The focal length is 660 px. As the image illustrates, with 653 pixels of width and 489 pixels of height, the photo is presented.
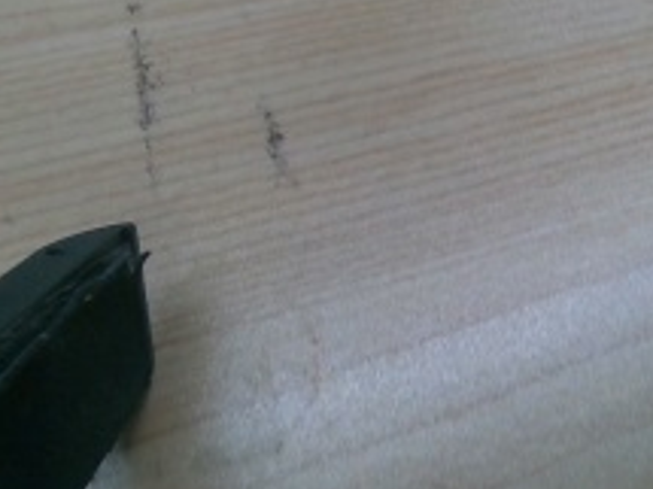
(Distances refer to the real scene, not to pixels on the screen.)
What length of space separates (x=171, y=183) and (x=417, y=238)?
44 millimetres

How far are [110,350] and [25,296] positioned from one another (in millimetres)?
13

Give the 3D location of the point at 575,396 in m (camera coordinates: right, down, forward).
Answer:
(0.037, 0.023, 0.096)

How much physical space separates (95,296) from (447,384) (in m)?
0.051

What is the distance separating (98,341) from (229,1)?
80 mm

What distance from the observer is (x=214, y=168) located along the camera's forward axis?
117 millimetres

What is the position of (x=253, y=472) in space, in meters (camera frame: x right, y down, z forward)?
(-0.010, 0.033, 0.098)

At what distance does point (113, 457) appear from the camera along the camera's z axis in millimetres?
101

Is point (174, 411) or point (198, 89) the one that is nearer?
point (174, 411)

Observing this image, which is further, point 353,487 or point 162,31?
point 162,31

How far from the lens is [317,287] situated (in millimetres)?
107

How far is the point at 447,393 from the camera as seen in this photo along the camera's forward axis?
0.323 feet

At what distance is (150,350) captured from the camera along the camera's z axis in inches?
4.03

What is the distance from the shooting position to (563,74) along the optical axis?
11.6 centimetres

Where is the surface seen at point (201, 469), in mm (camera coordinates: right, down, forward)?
(-18, 32, 99)

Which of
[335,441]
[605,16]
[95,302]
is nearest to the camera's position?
[95,302]

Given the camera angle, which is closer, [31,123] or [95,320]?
[95,320]

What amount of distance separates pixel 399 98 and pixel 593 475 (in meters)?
0.070

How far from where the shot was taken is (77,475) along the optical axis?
0.253ft

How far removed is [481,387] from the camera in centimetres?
9.8

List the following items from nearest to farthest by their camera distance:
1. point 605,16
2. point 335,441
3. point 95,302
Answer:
point 95,302 → point 335,441 → point 605,16

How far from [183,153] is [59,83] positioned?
0.099ft

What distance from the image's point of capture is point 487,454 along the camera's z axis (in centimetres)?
9.5
